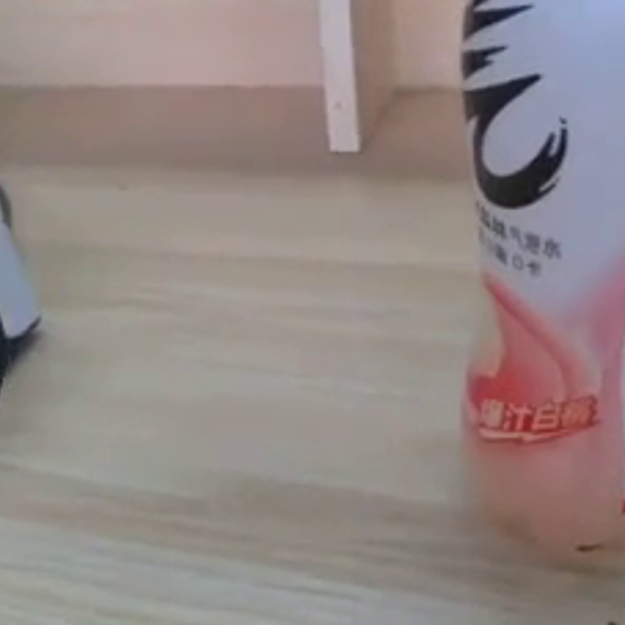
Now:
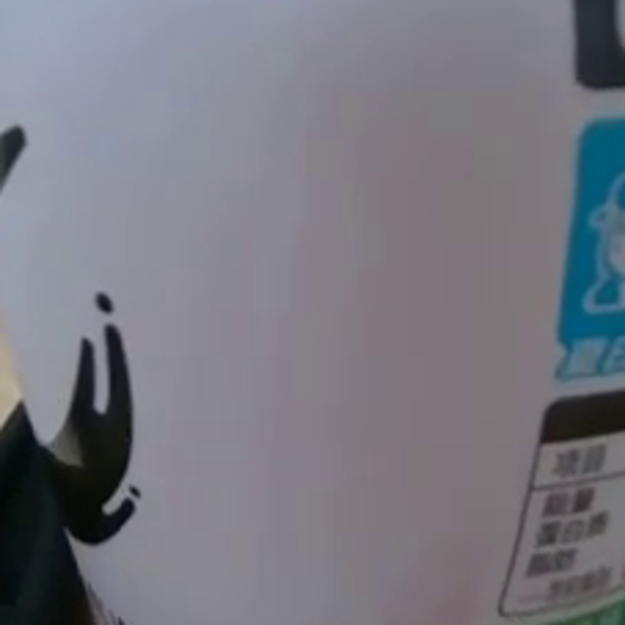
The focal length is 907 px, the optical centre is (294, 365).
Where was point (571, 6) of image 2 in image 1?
out of view
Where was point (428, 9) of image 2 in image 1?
out of view
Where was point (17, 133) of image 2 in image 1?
moved
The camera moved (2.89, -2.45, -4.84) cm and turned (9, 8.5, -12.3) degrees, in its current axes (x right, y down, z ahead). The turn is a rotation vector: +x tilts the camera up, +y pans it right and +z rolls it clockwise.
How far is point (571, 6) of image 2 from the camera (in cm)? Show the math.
In image 1: out of view, so can't triangulate
Depth ≈ 4.8 cm
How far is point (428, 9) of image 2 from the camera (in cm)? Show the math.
In image 1: out of view, so can't triangulate
Depth ≈ 4.7 cm
